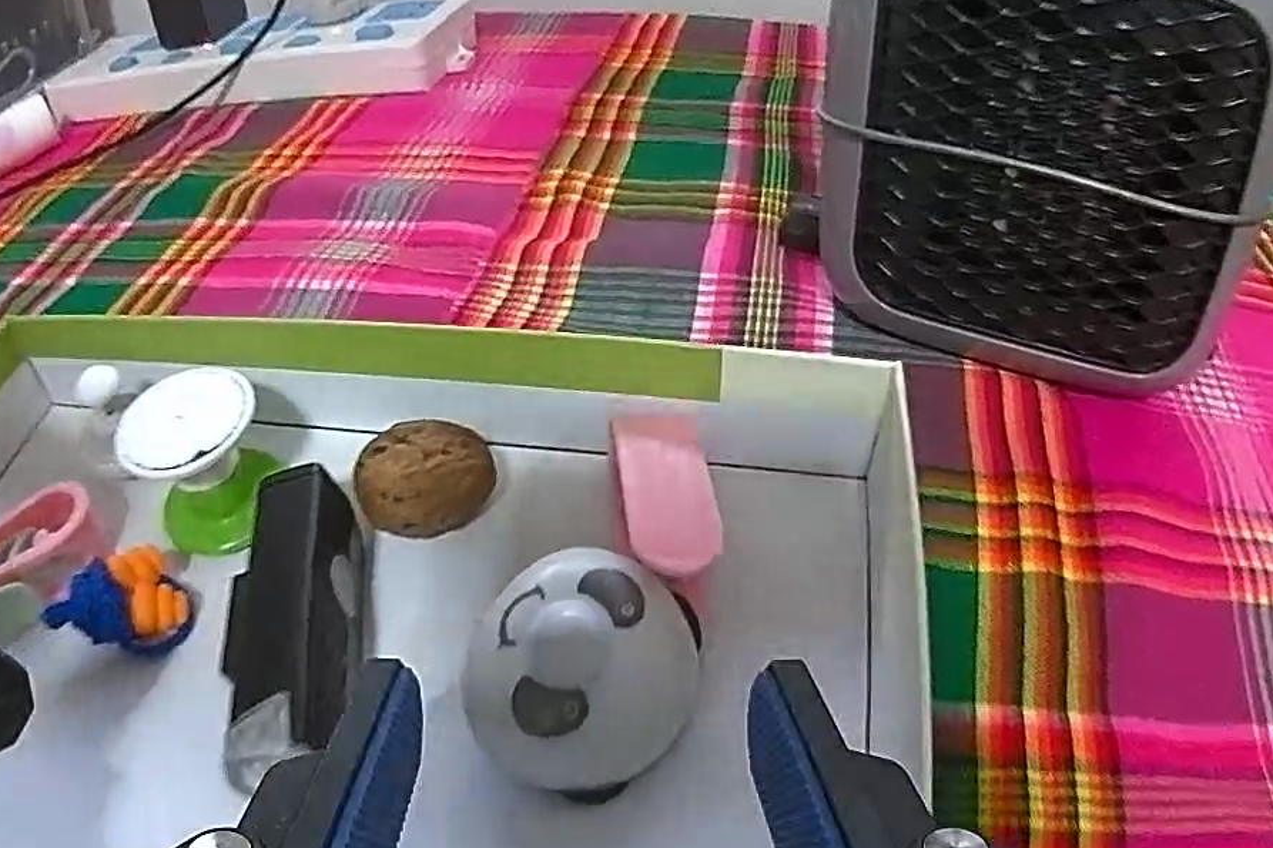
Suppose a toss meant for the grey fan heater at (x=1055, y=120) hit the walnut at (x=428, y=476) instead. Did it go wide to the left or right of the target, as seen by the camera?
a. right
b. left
b
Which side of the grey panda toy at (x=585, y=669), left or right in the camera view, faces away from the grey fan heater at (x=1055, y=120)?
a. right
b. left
b
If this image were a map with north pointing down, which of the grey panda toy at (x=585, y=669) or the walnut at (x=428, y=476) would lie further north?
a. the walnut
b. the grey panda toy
b
